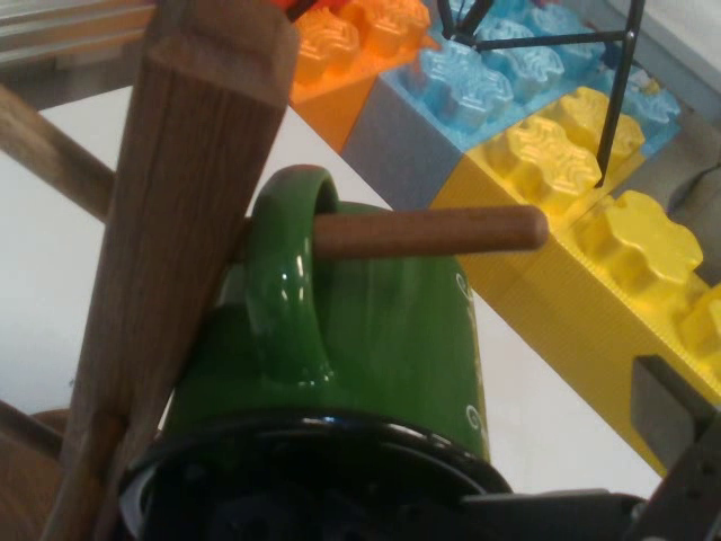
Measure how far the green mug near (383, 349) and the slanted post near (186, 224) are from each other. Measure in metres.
0.048
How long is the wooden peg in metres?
0.044
